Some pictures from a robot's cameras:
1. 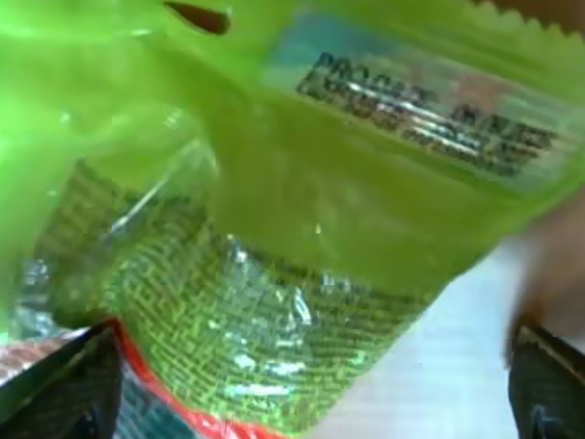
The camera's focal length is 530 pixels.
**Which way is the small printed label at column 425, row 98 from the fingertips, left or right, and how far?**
Right 1.6 cm.

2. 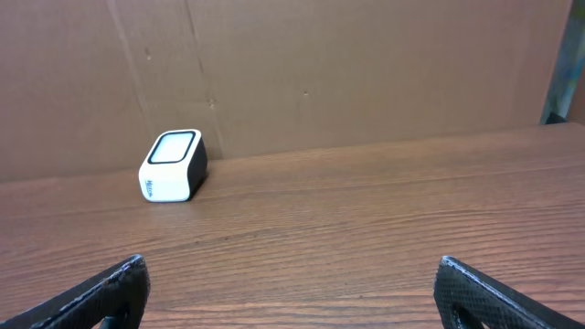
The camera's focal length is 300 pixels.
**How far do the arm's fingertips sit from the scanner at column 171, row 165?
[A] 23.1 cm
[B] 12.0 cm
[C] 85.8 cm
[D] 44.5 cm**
D

